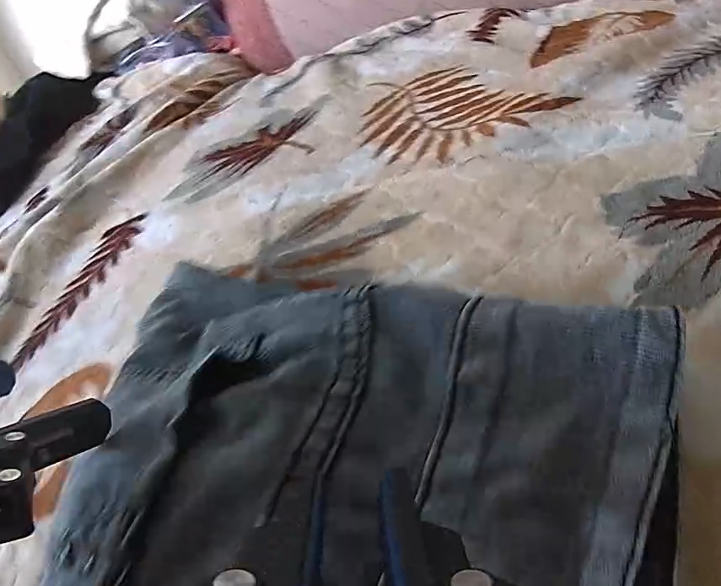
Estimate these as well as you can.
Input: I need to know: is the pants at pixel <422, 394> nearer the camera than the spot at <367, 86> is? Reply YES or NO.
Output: YES
